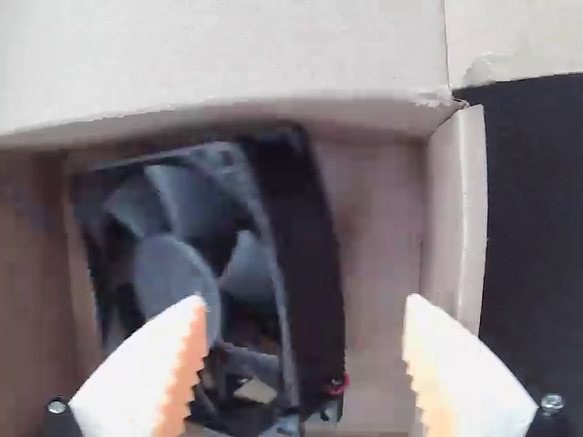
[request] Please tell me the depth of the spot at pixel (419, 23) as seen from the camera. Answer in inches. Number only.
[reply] 4
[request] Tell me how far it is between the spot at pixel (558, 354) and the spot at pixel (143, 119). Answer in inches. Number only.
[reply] 7
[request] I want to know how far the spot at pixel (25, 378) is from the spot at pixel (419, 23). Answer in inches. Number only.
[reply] 8
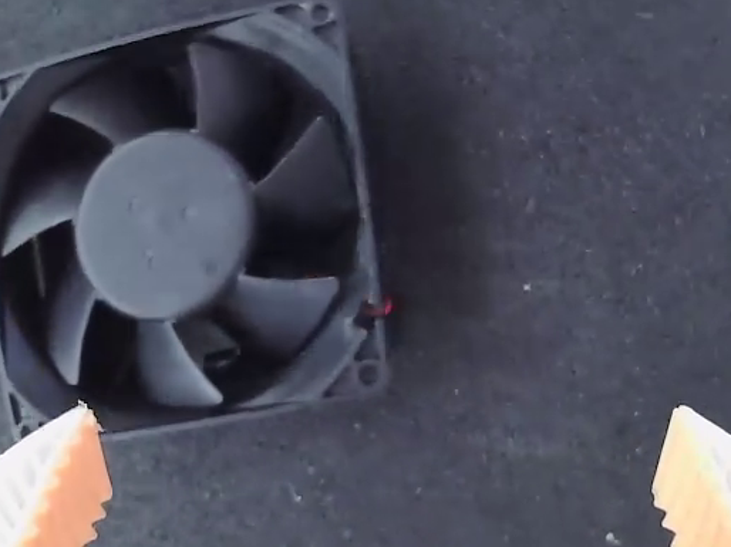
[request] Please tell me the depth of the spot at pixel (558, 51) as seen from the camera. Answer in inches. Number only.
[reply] 8
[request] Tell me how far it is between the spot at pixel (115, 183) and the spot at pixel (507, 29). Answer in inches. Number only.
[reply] 4
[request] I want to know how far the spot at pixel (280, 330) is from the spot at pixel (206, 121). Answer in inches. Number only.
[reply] 2
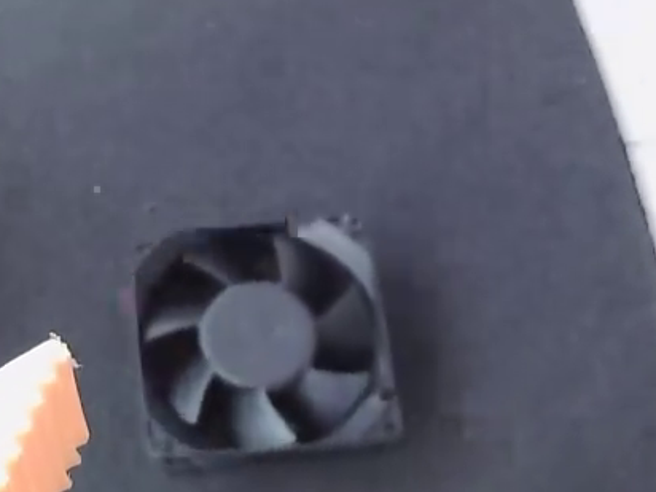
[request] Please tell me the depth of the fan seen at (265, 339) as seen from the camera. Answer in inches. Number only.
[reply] 13
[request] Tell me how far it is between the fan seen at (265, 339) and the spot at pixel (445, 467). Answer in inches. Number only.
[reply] 3
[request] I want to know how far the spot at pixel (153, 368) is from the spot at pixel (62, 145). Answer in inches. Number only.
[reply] 5
